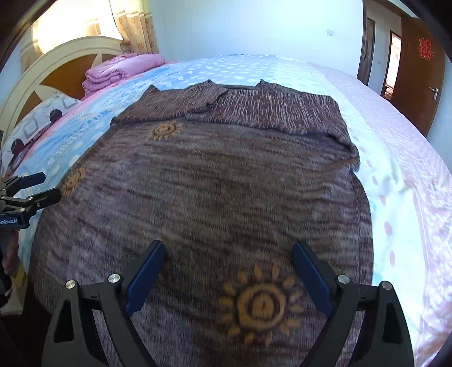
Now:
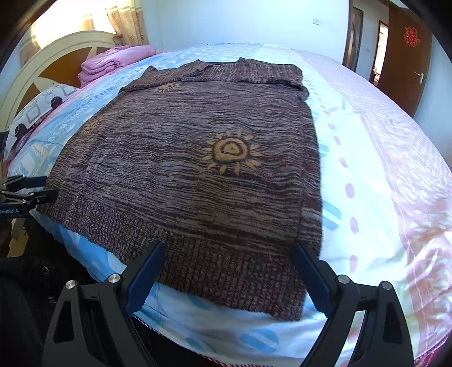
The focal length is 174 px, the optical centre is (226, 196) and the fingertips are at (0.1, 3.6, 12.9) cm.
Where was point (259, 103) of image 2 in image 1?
[302, 189]
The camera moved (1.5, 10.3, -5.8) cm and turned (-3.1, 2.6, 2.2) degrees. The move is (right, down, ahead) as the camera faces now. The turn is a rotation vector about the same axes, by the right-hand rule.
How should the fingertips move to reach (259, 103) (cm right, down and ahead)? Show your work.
Match in image 1: (302, 189)
Lens distortion: too large to triangulate
Estimated depth ≈ 19.6 cm
Right of the camera ≈ 4.2 cm
Down from the camera ≈ -11.8 cm
Offset = (right, down, depth) − fingertips = (4.2, -11.8, 19.6) − (0.1, 3.6, 12.9) = (4.1, -15.4, 6.7) cm
Is that point where the fingertips would close? no
